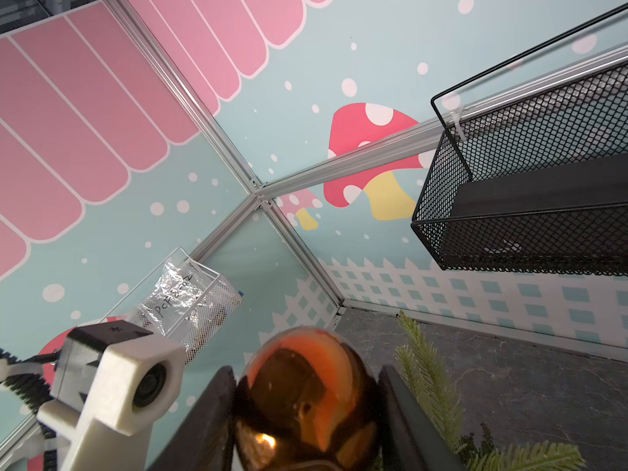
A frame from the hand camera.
Between point [604, 448] and point [606, 338], the object deeper in the scene is point [606, 338].
Point [507, 133] appears at a camera distance of 336mm.
The depth of point [227, 245] is 738mm.
